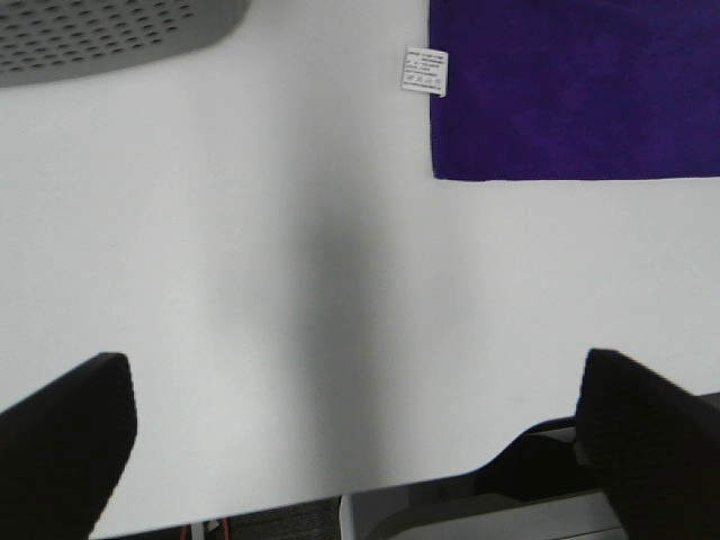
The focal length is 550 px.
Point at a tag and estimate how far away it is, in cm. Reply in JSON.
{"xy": [426, 70], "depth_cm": 35.1}
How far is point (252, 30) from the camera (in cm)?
34.9
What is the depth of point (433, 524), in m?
0.326
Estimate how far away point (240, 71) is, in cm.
34.7
